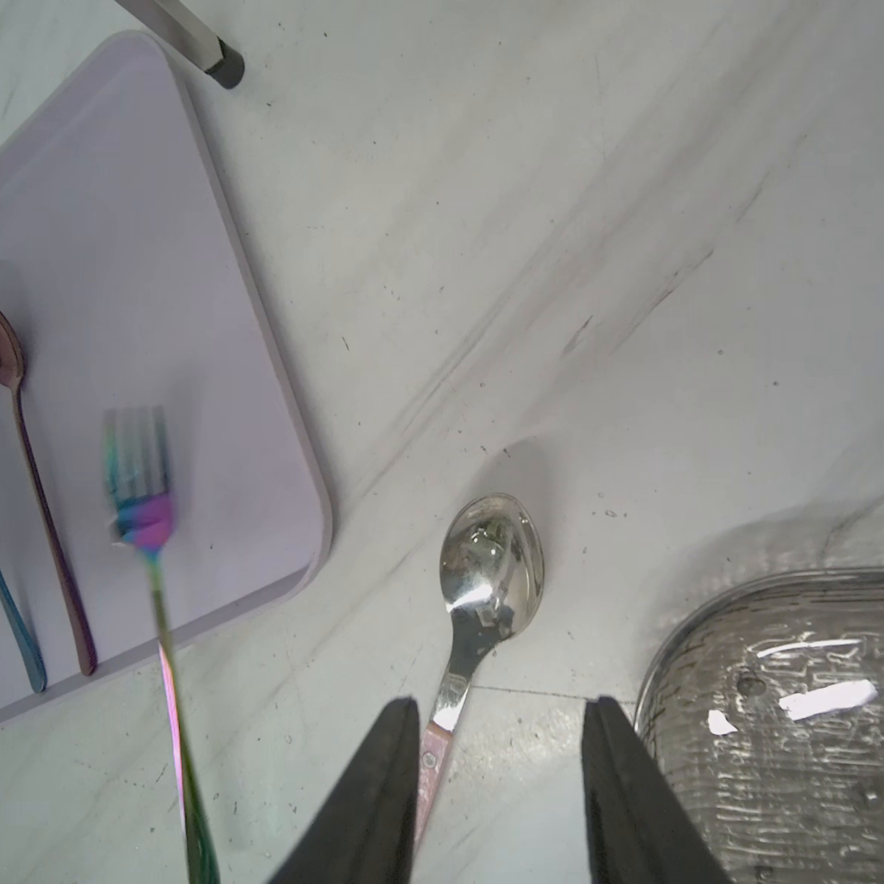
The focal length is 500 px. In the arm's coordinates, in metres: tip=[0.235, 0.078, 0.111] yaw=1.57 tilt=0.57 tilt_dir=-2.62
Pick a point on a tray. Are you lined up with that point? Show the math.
Tray: pixel (86, 228)
Going straight down, the gripper lands at: (586, 593)
Offset right in the image ≈ -0.264 m
Offset up in the image ≈ 0.160 m
Image right, in the arm's axes = (cos(yaw), sin(yaw)) = (cos(1.57), sin(1.57)) = (0.001, 1.000)
Image up, in the arm's axes = (-sin(yaw), cos(yaw)) = (-1.000, 0.001)
Move = offset right × image right + offset up × image up = -0.264 × (0.001, 1.000) + 0.160 × (-1.000, 0.001) = (-0.160, -0.264) m
New position = tip + move = (0.235, 0.078) + (-0.160, -0.264) = (0.075, -0.186) m
Length of the move = √((-0.160)² + (-0.264)²) = 0.309 m
Lined up (within 0.02 m)? 0.309 ≥ 0.02, so no
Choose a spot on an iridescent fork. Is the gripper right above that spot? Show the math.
Iridescent fork: pixel (135, 431)
Going straight down, the gripper lands at: (586, 593)
Offset right in the image ≈ -0.229 m
Offset up in the image ≈ 0.059 m
Image right, in the arm's axes = (cos(yaw), sin(yaw)) = (cos(1.57), sin(1.57)) = (0.001, 1.000)
Image up, in the arm's axes = (-sin(yaw), cos(yaw)) = (-1.000, 0.001)
Move = offset right × image right + offset up × image up = -0.229 × (0.001, 1.000) + 0.059 × (-1.000, 0.001) = (-0.059, -0.229) m
New position = tip + move = (0.235, 0.078) + (-0.059, -0.229) = (0.176, -0.151) m
Length of the move = √((-0.059)² + (-0.229)²) = 0.236 m
Lined up (within 0.02 m)? 0.236 ≥ 0.02, so no
